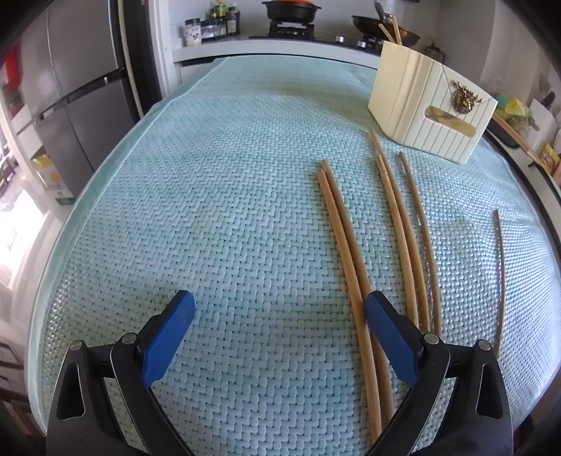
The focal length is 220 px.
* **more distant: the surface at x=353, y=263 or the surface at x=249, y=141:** surface at x=249, y=141
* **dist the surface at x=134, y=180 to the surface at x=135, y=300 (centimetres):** 12.4
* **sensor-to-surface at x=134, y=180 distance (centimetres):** 17.4
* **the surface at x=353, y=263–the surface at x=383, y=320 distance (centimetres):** 5.1
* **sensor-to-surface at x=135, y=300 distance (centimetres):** 11.2
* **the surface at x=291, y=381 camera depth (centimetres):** 9.3
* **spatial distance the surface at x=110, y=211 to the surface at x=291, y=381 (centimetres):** 19.4
